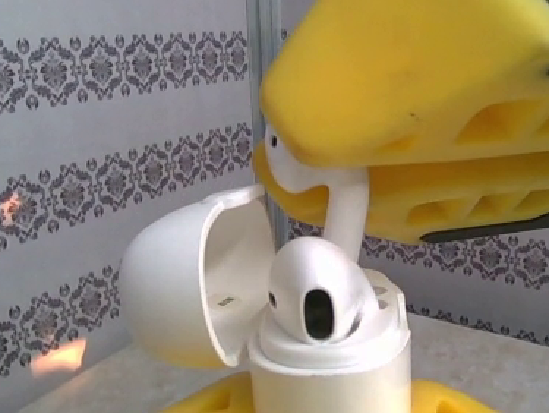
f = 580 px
Camera-to-charging case at [328, 412] range? Write numbers in words. seven centimetres
How far into the scene is the surface at [343, 210], counting from the camera? Write numbers in words. nine centimetres
Tell me how far it is between the surface at [423, 205] and the charging case at [328, 412]. Write numbers in words. five centimetres
The surface at [423, 205] is how far from the camera? Write numbers in words. ten centimetres
From the surface at [448, 394], how far is the surface at [469, 62]? Write numbers in words. five centimetres
Where along the depth axis is the surface at [413, 300], counting from the camera? Write numbers in words. eighty-five centimetres
